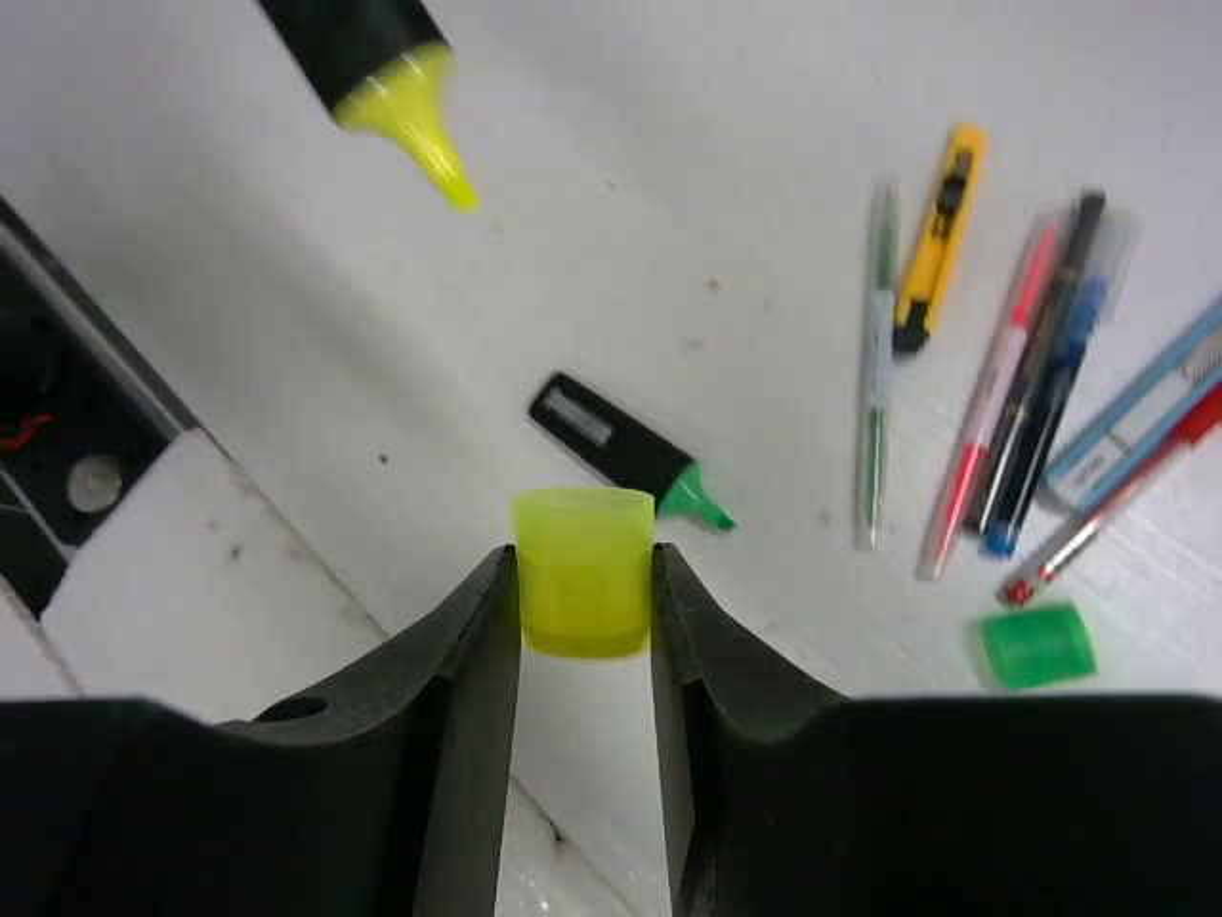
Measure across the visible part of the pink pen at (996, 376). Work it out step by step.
True size ~ 15.0 cm
Edges: (925, 577), (1053, 219)
Size in the image = sqrt((1053 - 925)**2 + (577 - 219)**2) = 380 px
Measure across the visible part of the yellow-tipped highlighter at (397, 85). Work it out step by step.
True size ~ 2.6 cm
Edges: (338, 123), (451, 52)
Size in the image = sqrt((451 - 338)**2 + (123 - 52)**2) = 133 px
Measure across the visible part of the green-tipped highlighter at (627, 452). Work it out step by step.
True size ~ 9.9 cm
Edges: (538, 392), (734, 525)
Size in the image = sqrt((734 - 538)**2 + (525 - 392)**2) = 237 px
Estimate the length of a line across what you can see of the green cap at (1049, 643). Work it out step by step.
True size ~ 3.4 cm
Edges: (988, 656), (1089, 636)
Size in the image = sqrt((1089 - 988)**2 + (656 - 636)**2) = 103 px
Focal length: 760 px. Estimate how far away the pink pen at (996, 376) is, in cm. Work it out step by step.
Depth = focal length * true size / size in the image = 760 * 15.0 / 380 = 30.0 cm
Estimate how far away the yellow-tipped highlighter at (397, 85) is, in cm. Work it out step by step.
Depth = focal length * true size / size in the image = 760 * 2.6 / 133 = 14.9 cm
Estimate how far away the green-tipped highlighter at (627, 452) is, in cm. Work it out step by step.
Depth = focal length * true size / size in the image = 760 * 9.9 / 237 = 31.7 cm
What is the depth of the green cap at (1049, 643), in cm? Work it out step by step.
Depth = focal length * true size / size in the image = 760 * 3.4 / 103 = 25.1 cm
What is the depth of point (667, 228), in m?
0.334
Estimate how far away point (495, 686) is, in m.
0.105
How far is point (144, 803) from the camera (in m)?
0.034
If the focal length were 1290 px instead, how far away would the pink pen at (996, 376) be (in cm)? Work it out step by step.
Depth = focal length * true size / size in the image = 1290 * 15.0 / 380 = 50.9 cm
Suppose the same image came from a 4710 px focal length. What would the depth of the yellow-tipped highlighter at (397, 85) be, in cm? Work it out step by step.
Depth = focal length * true size / size in the image = 4710 * 2.6 / 133 = 92.1 cm
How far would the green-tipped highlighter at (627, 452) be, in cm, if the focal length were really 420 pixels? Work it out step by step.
Depth = focal length * true size / size in the image = 420 * 9.9 / 237 = 17.5 cm
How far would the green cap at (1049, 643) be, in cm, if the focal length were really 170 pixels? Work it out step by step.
Depth = focal length * true size / size in the image = 170 * 3.4 / 103 = 5.6 cm
